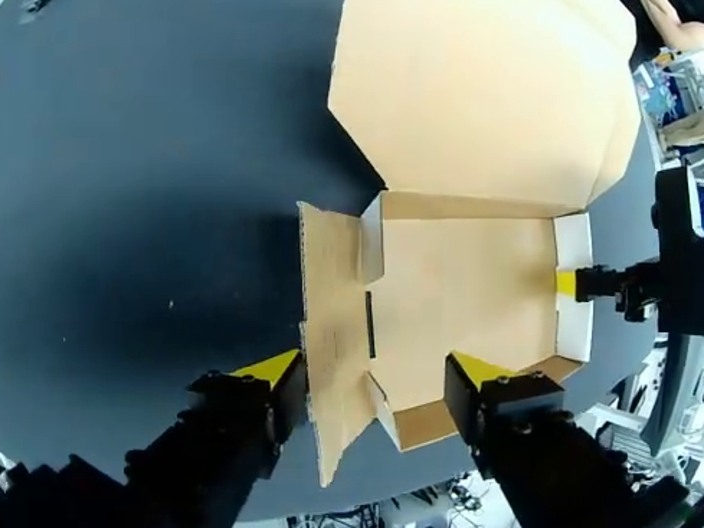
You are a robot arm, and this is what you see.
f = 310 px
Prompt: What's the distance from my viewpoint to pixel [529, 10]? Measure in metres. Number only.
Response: 0.094

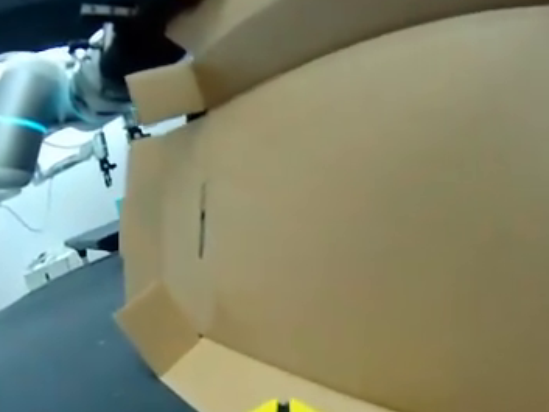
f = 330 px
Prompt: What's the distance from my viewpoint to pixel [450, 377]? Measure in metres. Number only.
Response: 0.083

